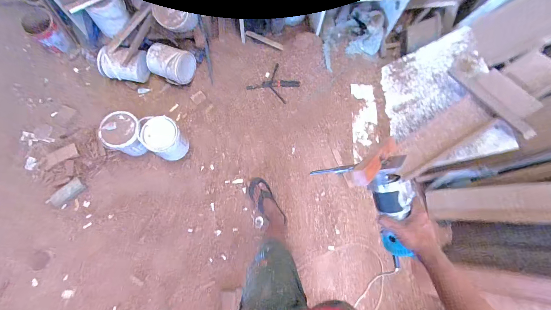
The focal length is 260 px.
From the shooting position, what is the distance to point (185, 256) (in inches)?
54.57

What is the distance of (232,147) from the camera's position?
1528 millimetres

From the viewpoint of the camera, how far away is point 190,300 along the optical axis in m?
1.31

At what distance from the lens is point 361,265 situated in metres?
1.35

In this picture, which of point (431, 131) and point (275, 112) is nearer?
point (431, 131)

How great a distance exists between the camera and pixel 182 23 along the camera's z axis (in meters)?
1.37

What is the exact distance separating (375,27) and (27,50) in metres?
2.49

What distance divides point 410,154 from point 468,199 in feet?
1.20

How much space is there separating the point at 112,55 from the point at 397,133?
1776 mm

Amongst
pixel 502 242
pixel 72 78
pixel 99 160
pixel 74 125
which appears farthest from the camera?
pixel 72 78

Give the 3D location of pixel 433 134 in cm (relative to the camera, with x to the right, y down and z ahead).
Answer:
(82.1, -10.5, 133.8)

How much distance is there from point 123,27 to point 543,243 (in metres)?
2.32

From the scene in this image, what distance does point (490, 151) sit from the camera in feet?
3.90

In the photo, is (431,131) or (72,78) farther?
(72,78)

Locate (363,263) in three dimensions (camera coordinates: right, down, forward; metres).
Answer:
(0.462, 0.570, 1.353)

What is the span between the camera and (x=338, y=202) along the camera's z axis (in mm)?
1427

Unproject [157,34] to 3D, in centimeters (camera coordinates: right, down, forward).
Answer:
(-68.9, -70.7, 150.3)

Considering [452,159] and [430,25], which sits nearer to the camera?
[452,159]

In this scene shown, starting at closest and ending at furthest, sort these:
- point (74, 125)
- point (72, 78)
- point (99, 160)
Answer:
point (99, 160) → point (74, 125) → point (72, 78)

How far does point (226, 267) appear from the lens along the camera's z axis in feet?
4.41

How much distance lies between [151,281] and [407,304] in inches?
51.97

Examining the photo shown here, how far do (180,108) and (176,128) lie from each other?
0.33 meters

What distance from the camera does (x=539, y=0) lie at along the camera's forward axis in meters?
1.36
